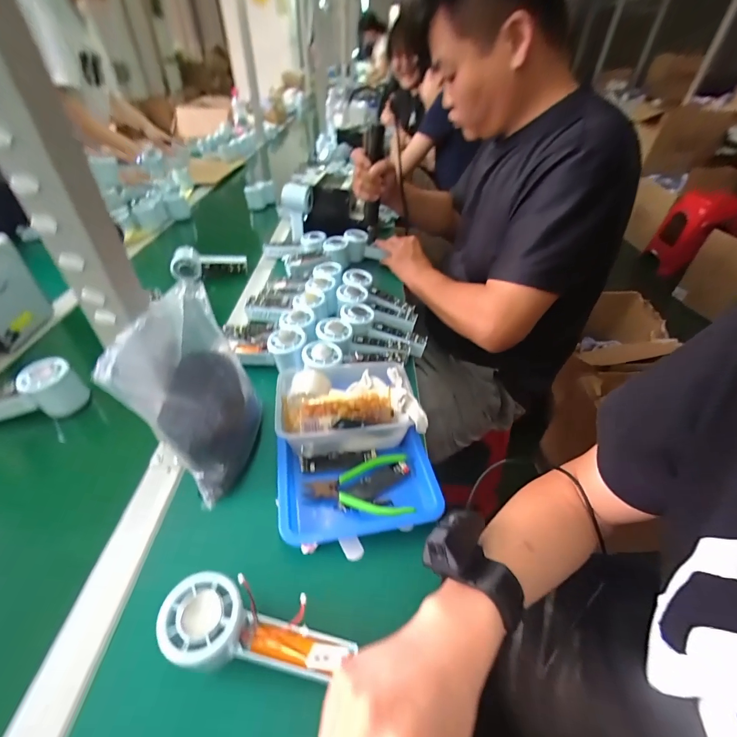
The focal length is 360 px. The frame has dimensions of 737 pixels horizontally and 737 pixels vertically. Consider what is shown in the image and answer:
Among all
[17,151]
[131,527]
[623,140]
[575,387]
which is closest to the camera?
[17,151]

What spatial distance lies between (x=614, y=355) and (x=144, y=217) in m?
1.628

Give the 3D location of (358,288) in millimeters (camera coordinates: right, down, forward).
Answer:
(-19, -146, 654)

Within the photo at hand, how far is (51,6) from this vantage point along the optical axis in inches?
39.46

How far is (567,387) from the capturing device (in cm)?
106.7

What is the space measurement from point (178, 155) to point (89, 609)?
5.560 ft

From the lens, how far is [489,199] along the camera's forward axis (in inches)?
26.26

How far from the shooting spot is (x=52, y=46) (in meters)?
1.035

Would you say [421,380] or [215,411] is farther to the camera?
[421,380]

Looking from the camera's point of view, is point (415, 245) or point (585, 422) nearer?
point (415, 245)

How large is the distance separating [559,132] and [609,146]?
0.074 m

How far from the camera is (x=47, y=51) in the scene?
1.034 metres

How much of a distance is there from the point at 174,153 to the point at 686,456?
73.75 inches

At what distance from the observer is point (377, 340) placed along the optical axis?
0.579 metres

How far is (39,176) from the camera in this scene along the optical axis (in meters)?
0.252

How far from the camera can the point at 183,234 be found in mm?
1042

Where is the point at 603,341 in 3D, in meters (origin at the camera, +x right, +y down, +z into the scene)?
(1.000, -0.113, 1.528)

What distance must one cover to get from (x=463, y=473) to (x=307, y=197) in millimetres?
833

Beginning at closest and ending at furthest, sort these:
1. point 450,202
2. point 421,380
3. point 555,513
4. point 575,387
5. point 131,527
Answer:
point 555,513
point 131,527
point 421,380
point 450,202
point 575,387

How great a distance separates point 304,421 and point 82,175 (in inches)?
11.41

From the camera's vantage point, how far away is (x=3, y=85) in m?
0.220

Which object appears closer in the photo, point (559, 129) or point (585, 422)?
point (559, 129)

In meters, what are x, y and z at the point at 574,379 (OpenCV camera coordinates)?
(0.610, 0.034, 1.064)
